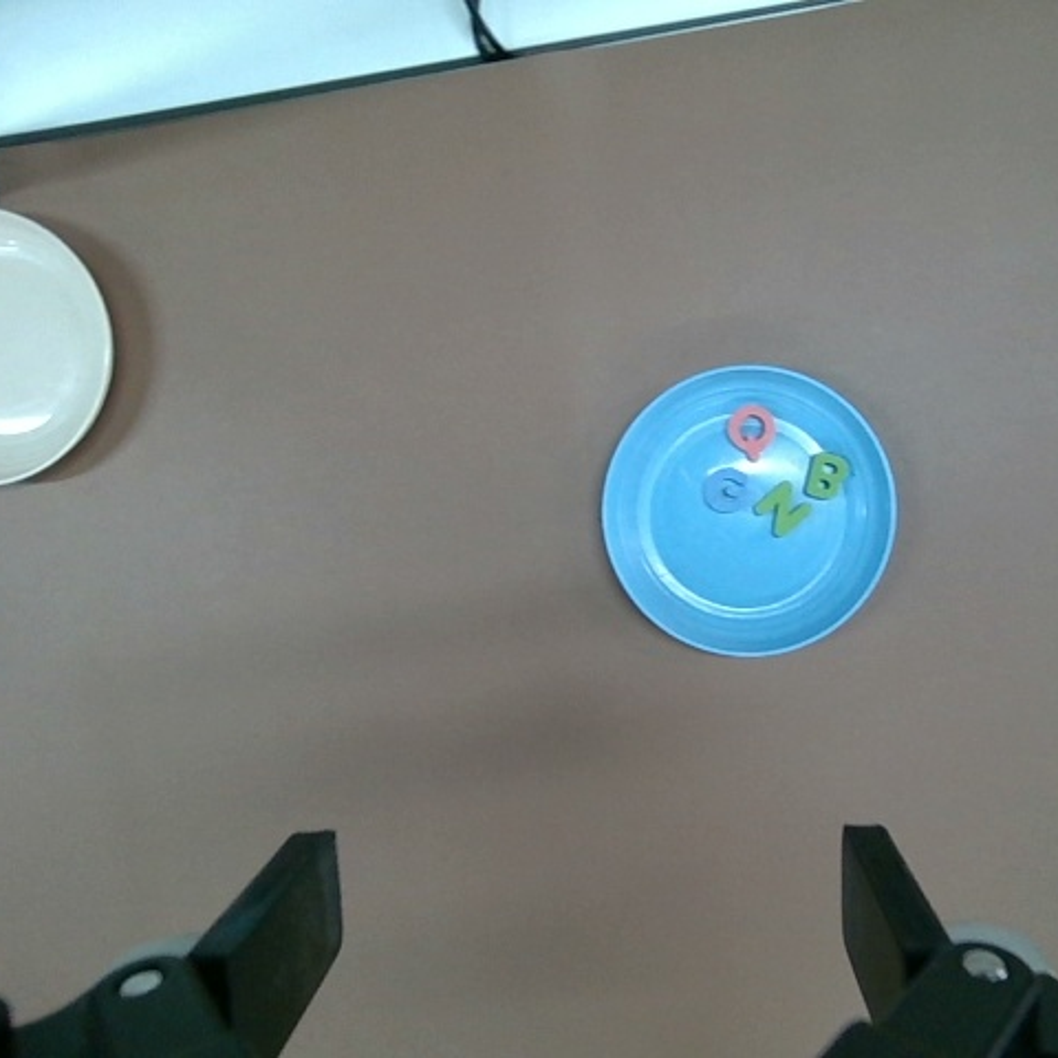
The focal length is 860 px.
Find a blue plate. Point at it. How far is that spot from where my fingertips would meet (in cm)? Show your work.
Where the fingertips would meet: at (590, 843), depth ≈ 16.4 cm
Blue plate: at (710, 587), depth ≈ 60.0 cm
Forward = object depth - fingertip depth = 60.0 - 16.4 = 43.6 cm
Right of the fingertips ≈ 5.6 cm
Down from the fingertips ≈ -2.1 cm
Total distance = √(forward² + right² + down²) = √(43.6² + 5.6² + (-2.1)²) = 44.0 cm
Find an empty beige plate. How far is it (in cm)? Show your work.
Location: (14, 340)
Opposite edges: (25, 219), (25, 479)
Apparent span = 479 - 219 = 260 px
True span ≈ 18.7 cm
Depth = focal length × true span / apparent span = 860 × 18.7 / 260 = 61.9 cm
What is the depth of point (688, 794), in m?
0.61
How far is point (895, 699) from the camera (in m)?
0.60
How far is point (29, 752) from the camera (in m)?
0.65
